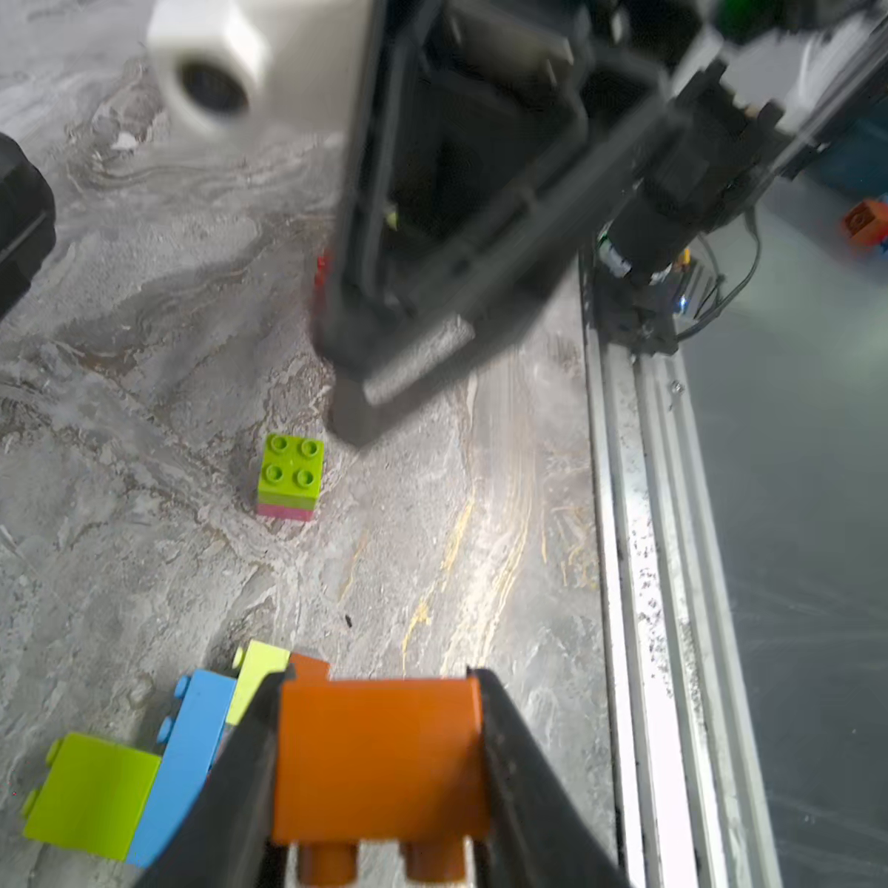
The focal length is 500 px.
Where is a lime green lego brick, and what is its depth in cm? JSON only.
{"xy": [81, 812], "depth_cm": 18.7}
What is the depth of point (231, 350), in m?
0.33
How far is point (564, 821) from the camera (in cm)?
6.1
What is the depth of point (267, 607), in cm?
26.3
